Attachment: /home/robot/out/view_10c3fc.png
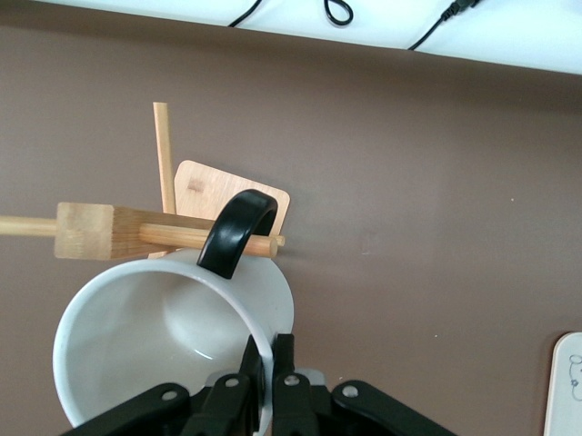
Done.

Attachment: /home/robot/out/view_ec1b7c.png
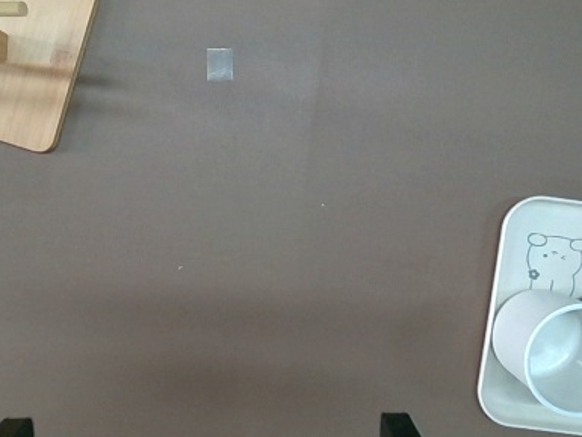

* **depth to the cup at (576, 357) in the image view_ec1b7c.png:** 57.2 cm
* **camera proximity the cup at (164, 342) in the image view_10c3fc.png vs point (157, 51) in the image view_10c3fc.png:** the cup at (164, 342) in the image view_10c3fc.png
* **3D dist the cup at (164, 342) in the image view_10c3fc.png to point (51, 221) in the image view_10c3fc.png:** 8.6 cm
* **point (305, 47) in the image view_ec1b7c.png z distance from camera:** 54.1 cm
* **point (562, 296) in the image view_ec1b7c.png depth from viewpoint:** 53.6 cm
